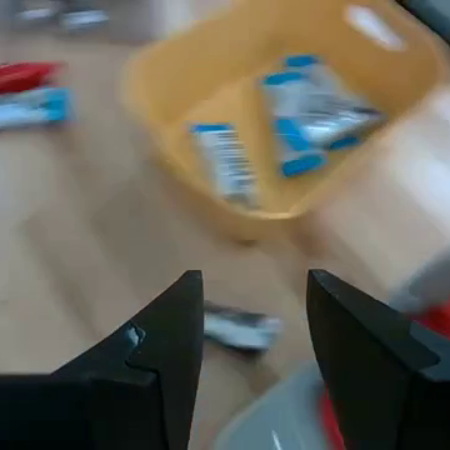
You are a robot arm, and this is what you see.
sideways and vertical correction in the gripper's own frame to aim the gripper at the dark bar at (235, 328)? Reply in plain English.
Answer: The in-plane displacement from the gripper axis to the dark bar at (235, 328) amounts to 5 millimeters left and 98 millimeters down.
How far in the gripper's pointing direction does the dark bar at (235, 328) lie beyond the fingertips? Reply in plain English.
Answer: Along where the gripper points, the separation between its tips and the dark bar at (235, 328) is 124 millimeters.
